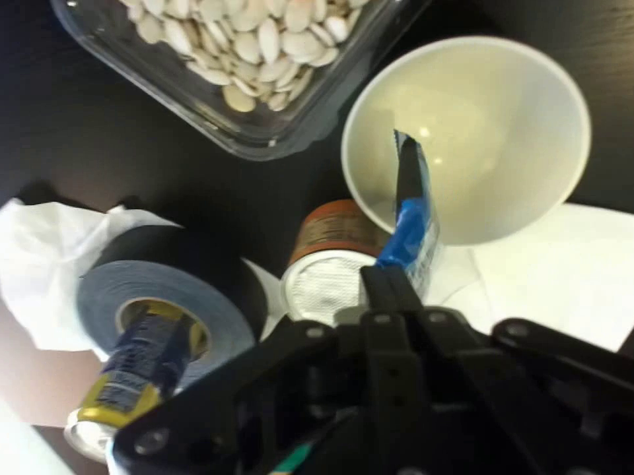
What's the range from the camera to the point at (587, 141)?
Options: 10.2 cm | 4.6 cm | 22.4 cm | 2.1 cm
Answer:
22.4 cm
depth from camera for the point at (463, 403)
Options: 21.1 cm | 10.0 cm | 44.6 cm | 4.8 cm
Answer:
10.0 cm
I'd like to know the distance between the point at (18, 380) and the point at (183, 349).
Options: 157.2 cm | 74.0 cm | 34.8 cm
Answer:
34.8 cm
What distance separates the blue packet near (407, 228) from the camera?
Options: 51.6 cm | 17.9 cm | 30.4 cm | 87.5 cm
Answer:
17.9 cm
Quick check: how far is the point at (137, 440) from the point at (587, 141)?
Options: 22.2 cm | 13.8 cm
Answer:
22.2 cm
